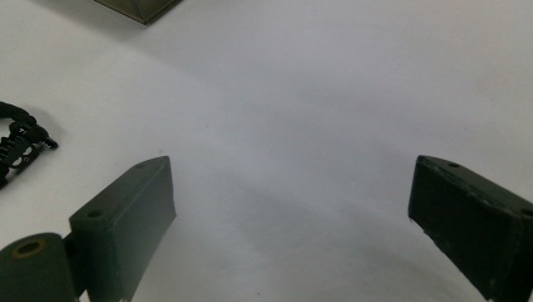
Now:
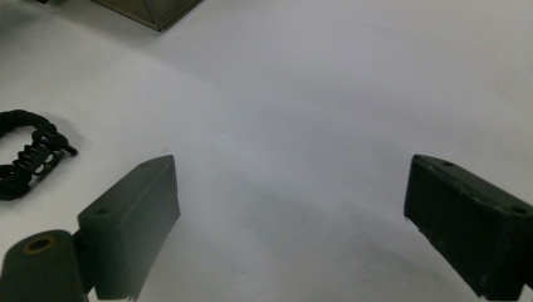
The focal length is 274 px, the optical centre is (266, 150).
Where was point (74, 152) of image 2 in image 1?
[55, 145]
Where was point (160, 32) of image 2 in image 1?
[146, 25]
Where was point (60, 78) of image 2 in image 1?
[41, 70]
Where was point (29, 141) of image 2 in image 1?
[6, 133]
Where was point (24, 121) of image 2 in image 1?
[1, 113]
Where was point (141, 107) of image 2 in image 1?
[125, 101]
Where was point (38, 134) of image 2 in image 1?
[16, 126]
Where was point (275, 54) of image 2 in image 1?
[262, 50]
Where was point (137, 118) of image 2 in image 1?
[121, 112]
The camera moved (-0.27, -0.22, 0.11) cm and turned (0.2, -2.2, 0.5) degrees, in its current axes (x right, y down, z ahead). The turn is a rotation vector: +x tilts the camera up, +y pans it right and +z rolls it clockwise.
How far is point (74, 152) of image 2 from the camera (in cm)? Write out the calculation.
Same point in image 1: (55, 145)
Lens distortion: small
Corrected for the turn = (55, 145) rotated by (-0.2, 2.2, -0.5) degrees = (71, 148)
Shift in y = 148 - 152 = -4 px, too small to triangulate
Depth by eye: about 14.7 cm
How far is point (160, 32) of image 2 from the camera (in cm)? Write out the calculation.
Same point in image 1: (146, 25)
Lens distortion: small
Corrected for the turn = (146, 25) rotated by (-0.2, 2.2, -0.5) degrees = (157, 29)
Shift in x = 157 - 160 = -3 px, too small to triangulate
Depth by eye: about 19.3 cm
